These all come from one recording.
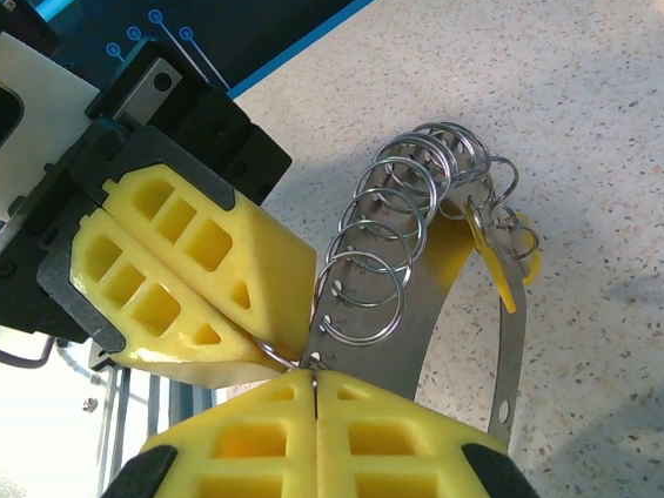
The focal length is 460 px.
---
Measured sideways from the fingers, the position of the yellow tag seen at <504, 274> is 0.065 m to the right.
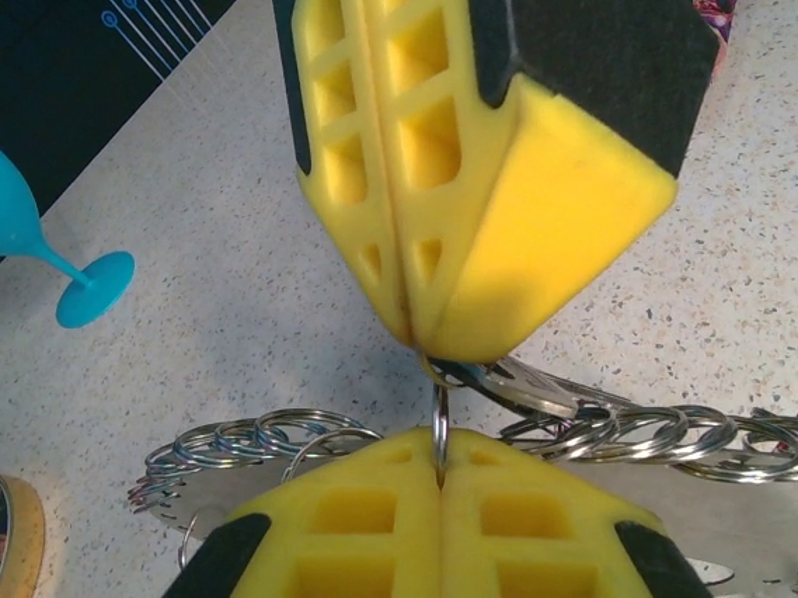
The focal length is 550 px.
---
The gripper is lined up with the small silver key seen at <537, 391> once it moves 0.016 m to the right and 0.013 m up.
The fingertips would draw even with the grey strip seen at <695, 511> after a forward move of 0.007 m.
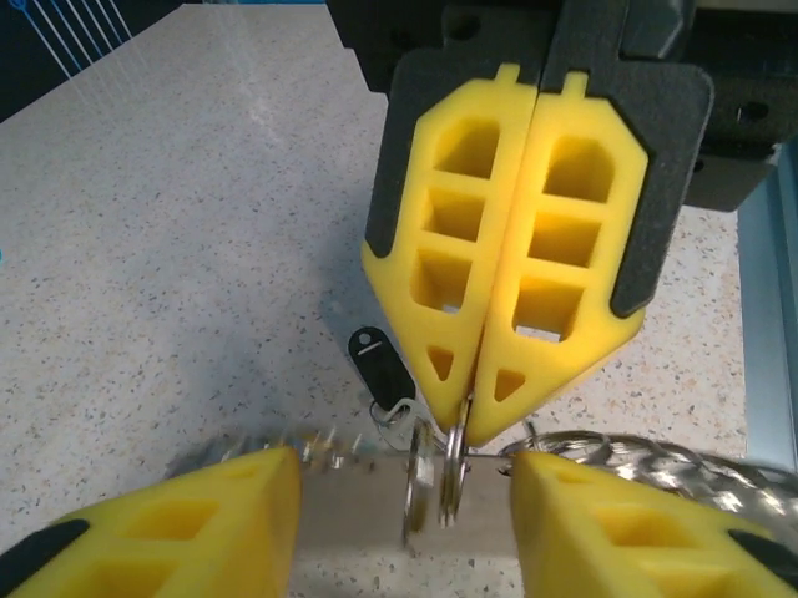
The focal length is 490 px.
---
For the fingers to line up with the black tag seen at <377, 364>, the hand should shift 0.015 m to the left.
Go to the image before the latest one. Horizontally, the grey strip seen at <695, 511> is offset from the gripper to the right.
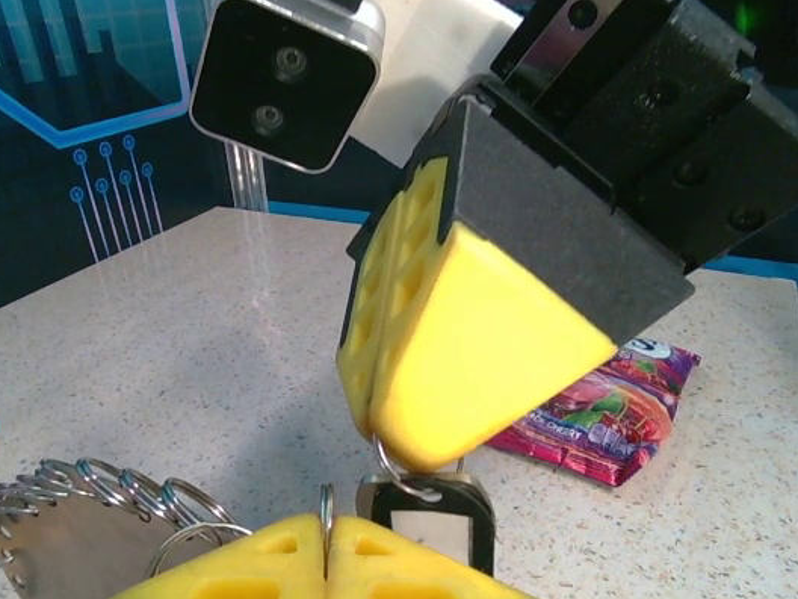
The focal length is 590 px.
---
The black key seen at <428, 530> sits 0.019 m from the gripper's fingertips.
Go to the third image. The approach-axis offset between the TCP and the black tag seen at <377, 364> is 0.140 m.
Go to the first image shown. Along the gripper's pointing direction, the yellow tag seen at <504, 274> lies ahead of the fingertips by 0.067 m.
